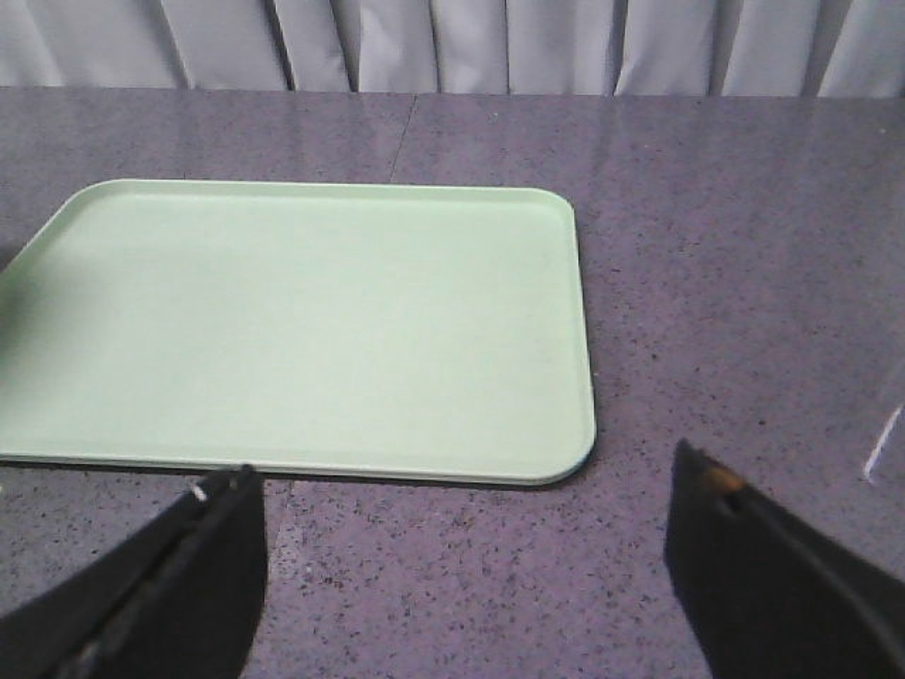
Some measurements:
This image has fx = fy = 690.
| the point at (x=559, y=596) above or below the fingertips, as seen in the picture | Below. |
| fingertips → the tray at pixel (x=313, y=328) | 12 inches. |
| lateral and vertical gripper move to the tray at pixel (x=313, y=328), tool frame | Left: 3 inches, down: 3 inches. |
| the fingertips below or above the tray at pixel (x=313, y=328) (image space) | Below. |
